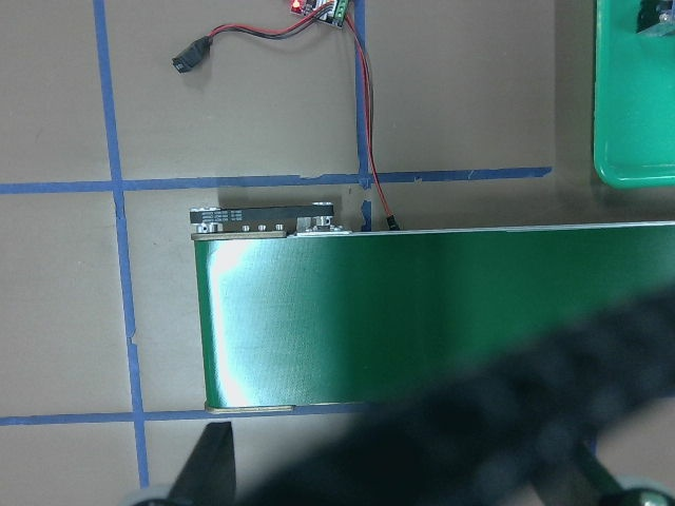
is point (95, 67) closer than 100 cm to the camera Yes
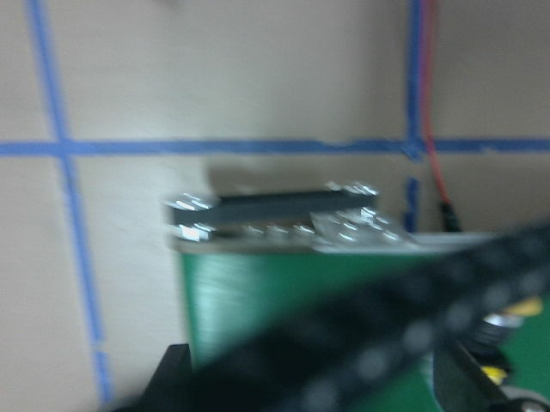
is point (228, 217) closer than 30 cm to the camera Yes
